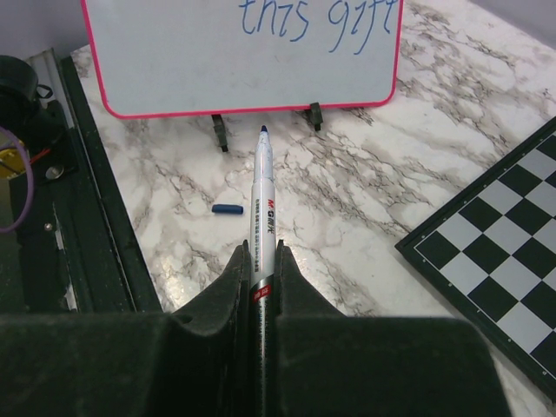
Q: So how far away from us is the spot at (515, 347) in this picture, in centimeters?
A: 32.3 cm.
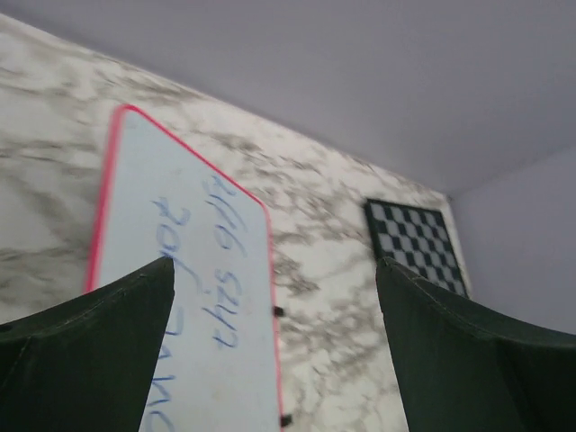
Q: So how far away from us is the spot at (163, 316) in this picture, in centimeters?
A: 13.4 cm.
